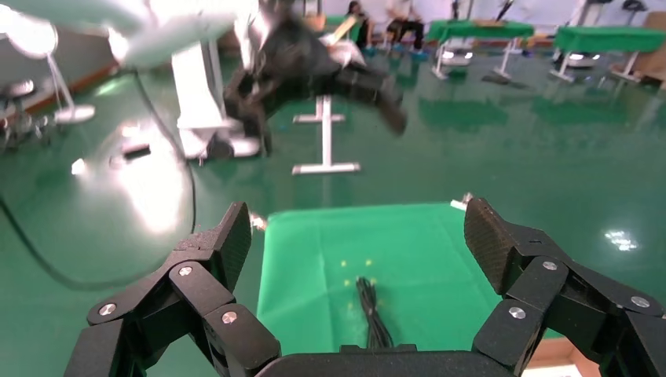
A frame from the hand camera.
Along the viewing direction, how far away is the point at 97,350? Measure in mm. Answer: 74
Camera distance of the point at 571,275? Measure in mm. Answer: 100
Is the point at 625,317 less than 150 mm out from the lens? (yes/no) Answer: Yes
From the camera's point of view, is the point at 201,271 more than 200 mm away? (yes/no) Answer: No
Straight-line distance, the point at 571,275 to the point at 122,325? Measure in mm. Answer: 122
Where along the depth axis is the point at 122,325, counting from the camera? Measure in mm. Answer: 82
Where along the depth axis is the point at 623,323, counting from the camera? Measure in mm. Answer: 83
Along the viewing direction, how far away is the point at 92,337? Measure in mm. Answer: 77
